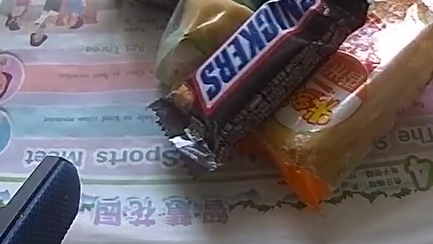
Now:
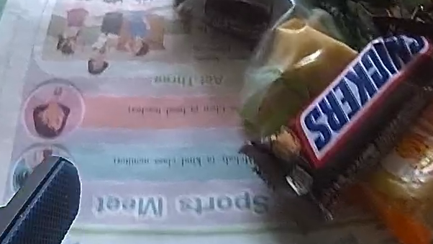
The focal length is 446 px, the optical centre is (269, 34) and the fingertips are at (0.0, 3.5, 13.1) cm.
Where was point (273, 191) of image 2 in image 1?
[174, 141]
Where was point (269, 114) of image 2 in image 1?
[181, 75]
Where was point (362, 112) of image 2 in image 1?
[251, 65]
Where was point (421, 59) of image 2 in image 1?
[311, 15]
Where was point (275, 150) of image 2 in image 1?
[176, 103]
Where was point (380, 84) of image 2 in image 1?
[269, 39]
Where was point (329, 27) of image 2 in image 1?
out of view
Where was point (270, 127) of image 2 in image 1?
[177, 84]
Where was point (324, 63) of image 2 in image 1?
[224, 24]
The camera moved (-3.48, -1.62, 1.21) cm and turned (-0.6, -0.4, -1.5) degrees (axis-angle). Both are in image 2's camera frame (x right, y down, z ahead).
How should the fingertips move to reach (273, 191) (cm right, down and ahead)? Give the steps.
Match in image 1: (174, 141)
Lens distortion: small
Corrected for the turn = (174, 141) rotated by (0.6, 0.4, 1.5) degrees = (175, 133)
Parallax in x = 175 − 273 = -98 px
Pixels from centre = 175 − 269 = -94 px
Depth = (focal length × move right − pixels from centre × move ahead) / parallax = (446 × (-3.48) − (-94) × 1.21) / (-98) = (-1552.08 − (-113.74)) / (-98) = -1438.34 / (-98) = 14.7 cm
Right of the camera ≈ 0.2 cm
Down from the camera ≈ 5.4 cm
From the fingertips = (right, down, depth) − fingertips = (0.2, 5.4, 14.7) − (0.0, 3.5, 13.1) = (0.2, 1.9, 1.6) cm
Is that point where the fingertips would close? no
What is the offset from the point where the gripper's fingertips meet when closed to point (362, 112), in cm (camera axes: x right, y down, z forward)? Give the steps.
Match in image 1: (251, 65)
Lens distortion: small
Corrected for the turn = (251, 65) rotated by (0.6, 0.4, 1.5) degrees = (253, 60)
Parallax in x = 253 − 362 = -109 px
Pixels from centre = 253 − 269 = -16 px
Depth = (focal length × move right − pixels from centre × move ahead) / parallax = (446 × (-3.48) − (-16) × 1.21) / (-109) = (-1552.08 − (-19.36)) / (-109) = -1532.72 / (-109) = 14.1 cm
Right of the camera = (x − centre x) × depth / focal length = (362 − 269) × 14.1 / 446 = 2.9 cm
Down from the camera = (y − centre y) × depth / focal length = (112 − 34) × 14.1 / 446 = 2.5 cm
From the fingertips = (right, down, depth) − fingertips = (2.9, 2.5, 14.1) − (0.0, 3.5, 13.1) = (2.9, -1.0, 1.0) cm
Is that point where the fingertips would close? maybe
